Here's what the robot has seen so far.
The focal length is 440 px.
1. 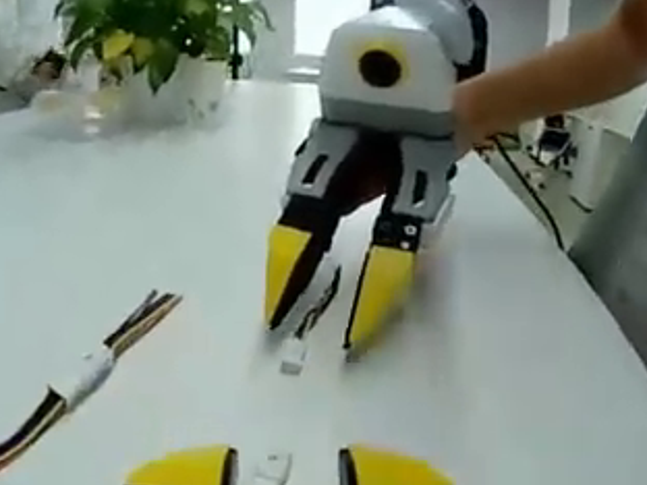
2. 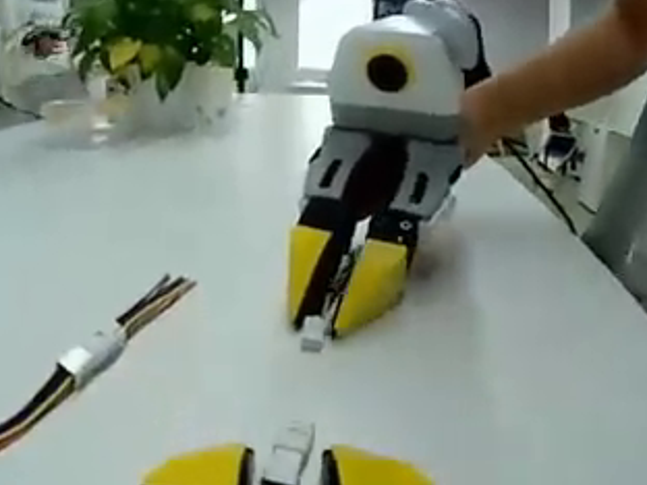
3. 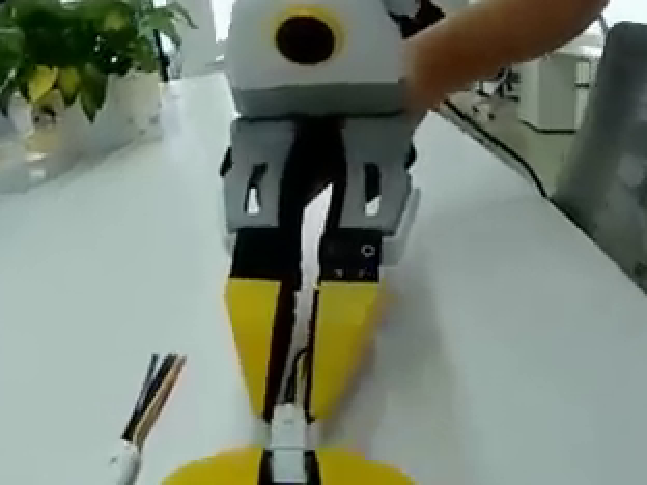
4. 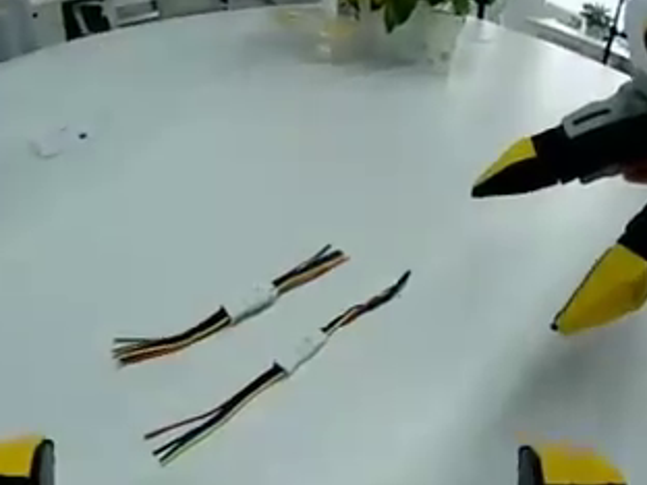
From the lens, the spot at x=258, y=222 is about 31.5 cm away.
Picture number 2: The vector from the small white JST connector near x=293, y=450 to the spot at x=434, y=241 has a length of 20.8 cm.
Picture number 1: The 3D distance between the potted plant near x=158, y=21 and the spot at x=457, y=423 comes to 68.6 cm.
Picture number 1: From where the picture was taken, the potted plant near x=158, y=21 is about 59.8 cm away.
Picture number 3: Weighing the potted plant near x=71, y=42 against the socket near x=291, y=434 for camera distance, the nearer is the socket.
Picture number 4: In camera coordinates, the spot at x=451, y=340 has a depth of 24.3 cm.
